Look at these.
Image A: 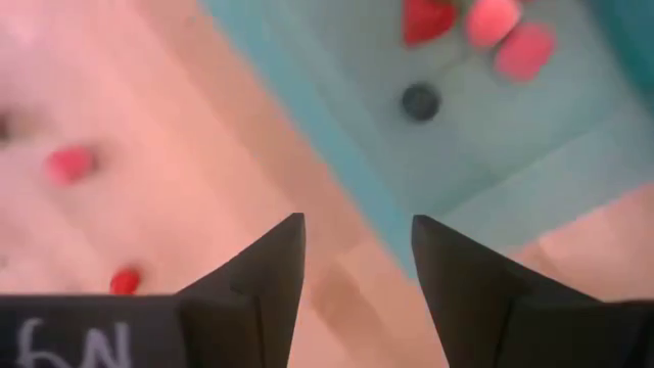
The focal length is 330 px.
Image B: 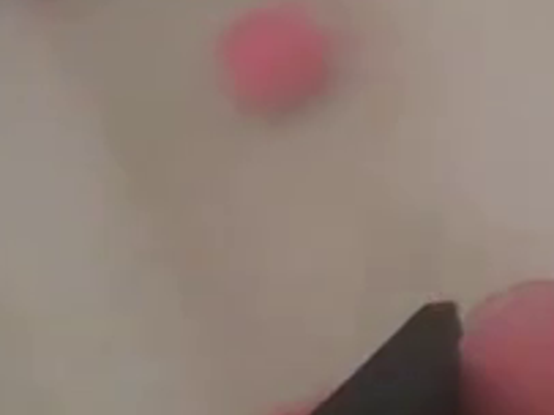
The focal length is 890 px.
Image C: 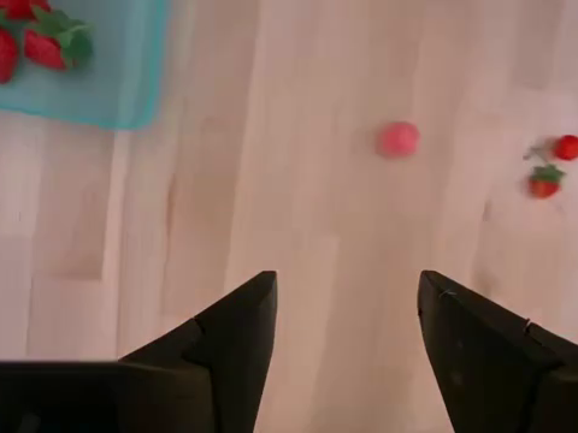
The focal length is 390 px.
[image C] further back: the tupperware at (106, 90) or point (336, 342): point (336, 342)
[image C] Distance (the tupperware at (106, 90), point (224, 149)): 9.4 cm
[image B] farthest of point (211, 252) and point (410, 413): point (211, 252)
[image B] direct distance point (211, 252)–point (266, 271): 1.7 cm
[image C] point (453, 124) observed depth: 35.0 cm
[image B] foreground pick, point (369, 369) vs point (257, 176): point (369, 369)
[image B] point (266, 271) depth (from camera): 27.4 cm
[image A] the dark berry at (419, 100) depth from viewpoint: 22.3 cm
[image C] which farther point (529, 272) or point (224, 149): point (529, 272)
